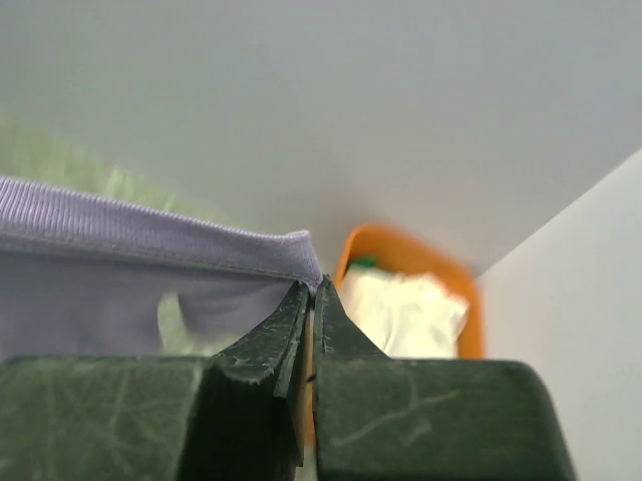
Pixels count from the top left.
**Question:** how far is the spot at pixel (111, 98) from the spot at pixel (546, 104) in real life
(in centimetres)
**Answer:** Straight line: 69.4 cm.

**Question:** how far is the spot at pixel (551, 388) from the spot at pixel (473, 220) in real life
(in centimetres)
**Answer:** Straight line: 29.4 cm.

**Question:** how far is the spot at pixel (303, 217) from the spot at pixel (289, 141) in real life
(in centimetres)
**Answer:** Straight line: 16.4 cm.

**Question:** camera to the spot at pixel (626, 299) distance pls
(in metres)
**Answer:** About 0.447 m from the camera.

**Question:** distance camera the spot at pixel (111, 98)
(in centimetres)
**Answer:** Maybe 68.4 cm.

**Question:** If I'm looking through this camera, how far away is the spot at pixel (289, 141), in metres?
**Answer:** The spot at pixel (289, 141) sits about 0.662 m away.

